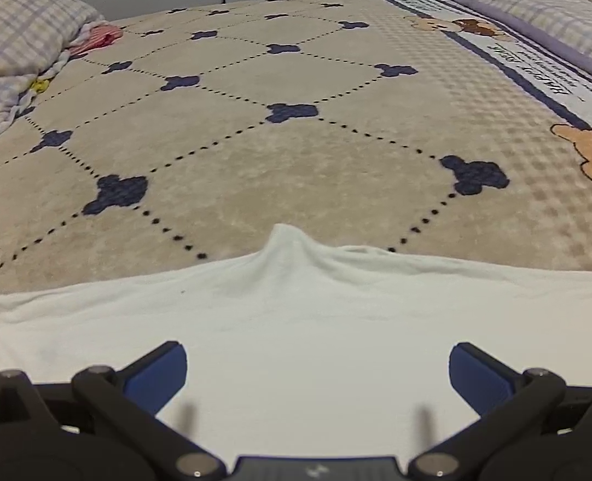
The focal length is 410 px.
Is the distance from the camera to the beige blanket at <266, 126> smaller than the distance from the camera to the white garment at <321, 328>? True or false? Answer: false
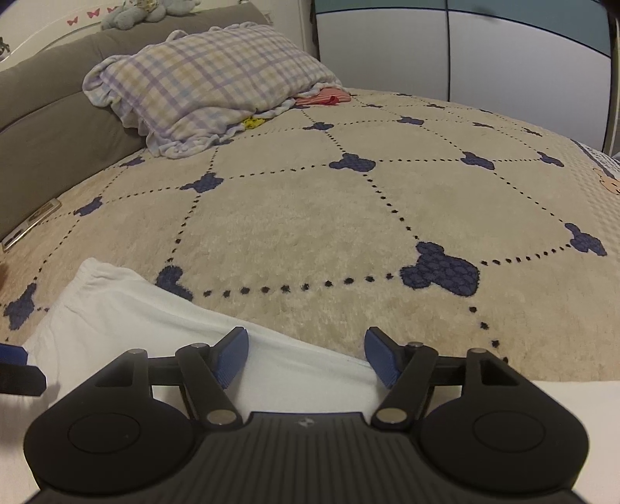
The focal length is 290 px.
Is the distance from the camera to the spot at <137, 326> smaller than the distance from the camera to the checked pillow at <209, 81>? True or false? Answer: true
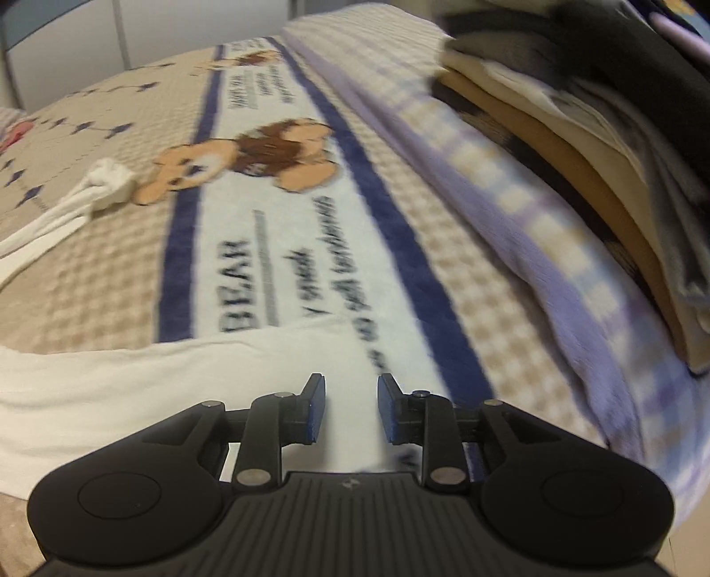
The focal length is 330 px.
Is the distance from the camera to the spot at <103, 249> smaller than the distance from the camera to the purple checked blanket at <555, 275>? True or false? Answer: false
